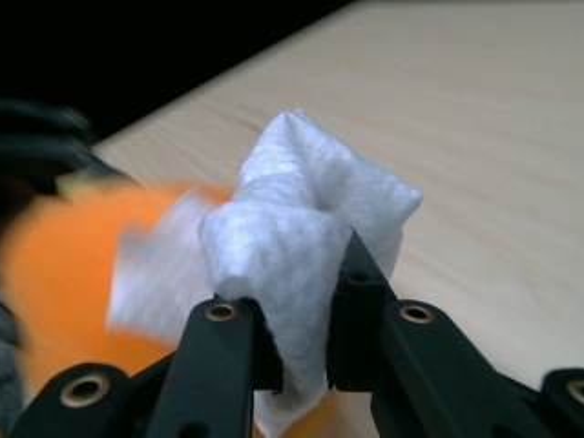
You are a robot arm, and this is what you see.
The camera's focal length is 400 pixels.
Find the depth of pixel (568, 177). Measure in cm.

around 24 cm

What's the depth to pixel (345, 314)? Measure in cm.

around 8 cm

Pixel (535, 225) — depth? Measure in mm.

around 223 mm

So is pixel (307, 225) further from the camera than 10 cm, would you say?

no

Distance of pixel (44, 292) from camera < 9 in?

yes

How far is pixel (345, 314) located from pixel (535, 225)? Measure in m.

around 0.19 m

